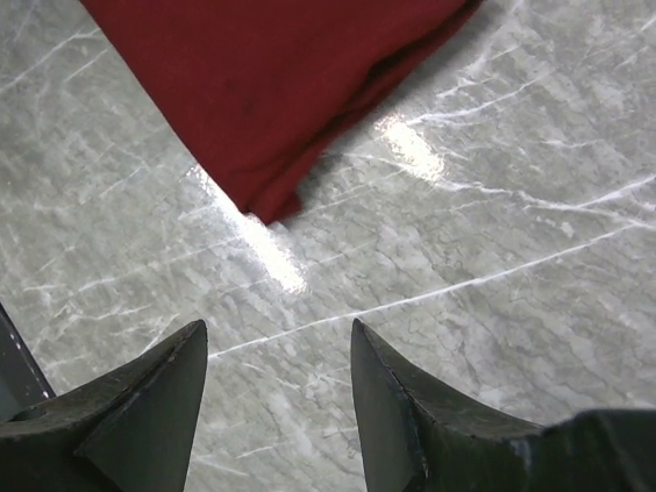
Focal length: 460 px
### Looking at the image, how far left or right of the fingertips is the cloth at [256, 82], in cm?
Estimate: 2.2 cm left.

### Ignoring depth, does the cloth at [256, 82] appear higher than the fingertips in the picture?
Yes.

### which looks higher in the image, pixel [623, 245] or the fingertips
In the image, pixel [623, 245] appears higher than the fingertips.

